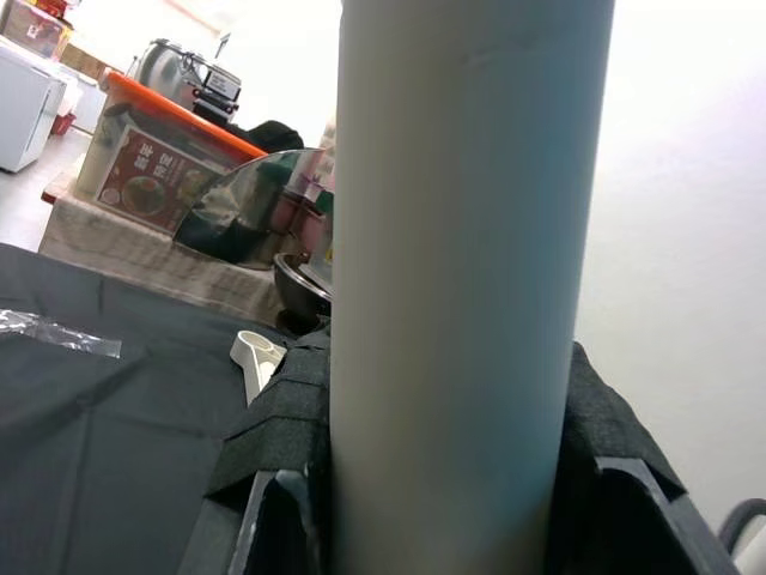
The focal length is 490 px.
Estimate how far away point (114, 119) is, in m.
0.983
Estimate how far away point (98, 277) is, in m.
0.698
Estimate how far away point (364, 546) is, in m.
0.064
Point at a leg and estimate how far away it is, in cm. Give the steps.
Location: (462, 276)
Edge pixels: (333, 282), (579, 290)
Apparent size = sqrt((579 - 333)^2 + (290 - 282)^2) = 246 px
Real size: about 3.2 cm
Depth = focal length * real size / apparent size = 490 * 3.2 / 246 = 6.4 cm
